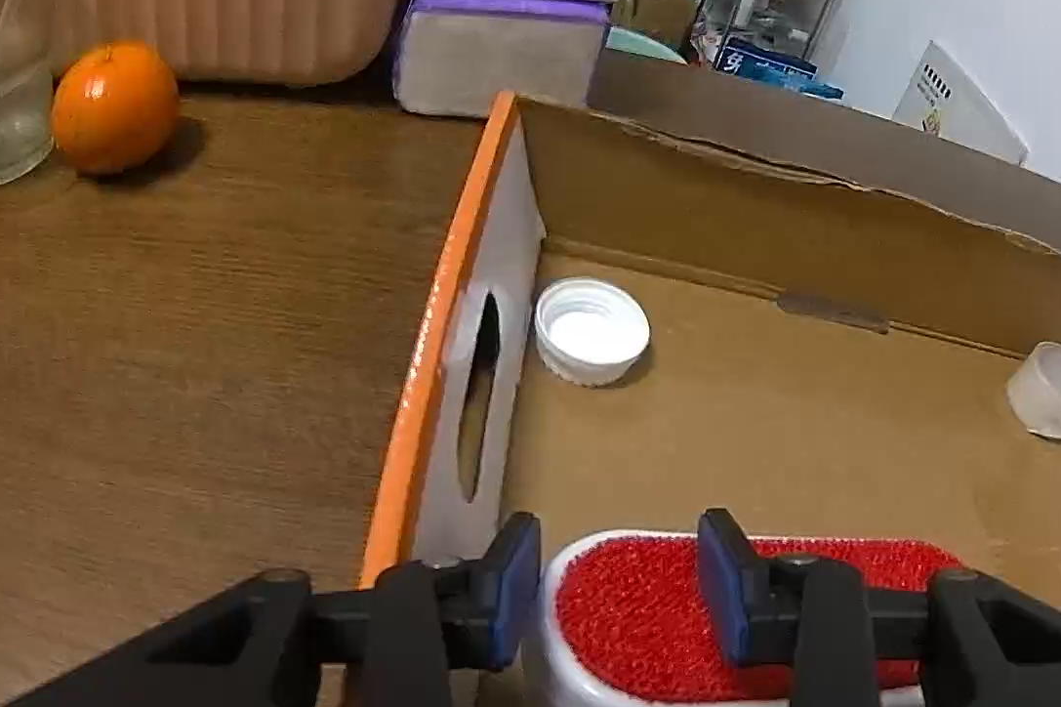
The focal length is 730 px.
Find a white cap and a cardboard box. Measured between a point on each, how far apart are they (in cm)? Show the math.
White cap: at (592, 332), depth: about 26.4 cm
Cardboard box: at (836, 332), depth: about 32.4 cm
Gap in the image plane: about 10.8 cm
Depth gap = 32.4 - 26.4 = 6.0 cm
Straight-line distance = sqrt(gap in the image plane^2 + depth gap^2) = sqrt(10.8^2 + 6.0^2) = 12.4 cm
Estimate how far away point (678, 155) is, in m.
0.28
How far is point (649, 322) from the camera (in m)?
0.29
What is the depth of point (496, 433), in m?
0.22
